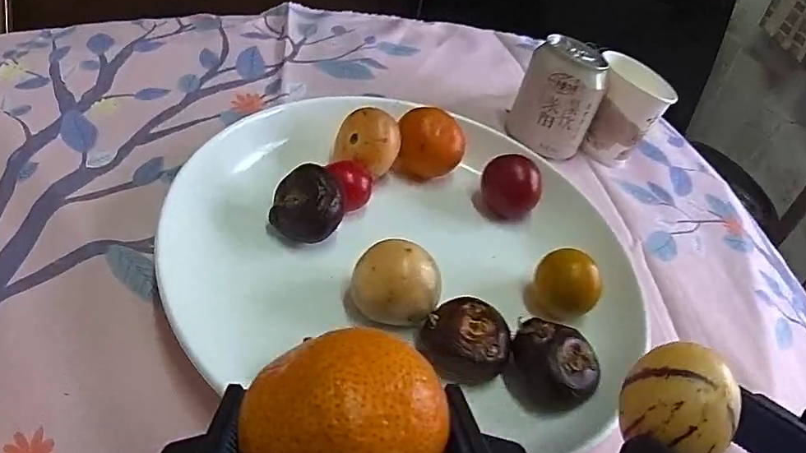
Suppose a fan blew on the white plate at (x=241, y=298) from the side that faces the centre of the picture. Which way would it get pushed, right or left?
left

If this photo were mirrored horizontally, which would appear on the right, the dark chestnut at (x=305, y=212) or the red tomato at (x=511, y=178)?
the dark chestnut

If the dark chestnut's image x-coordinate (increasing rightward) were mistakenly reported using the pale striped fruit at (x=679, y=394)'s, would the value be too small or too large?
too large

A gripper starting at the camera moves straight at a fixed speed. Which of the red tomato at (x=511, y=178) or the pale striped fruit at (x=679, y=394) takes more time to reach?
the red tomato

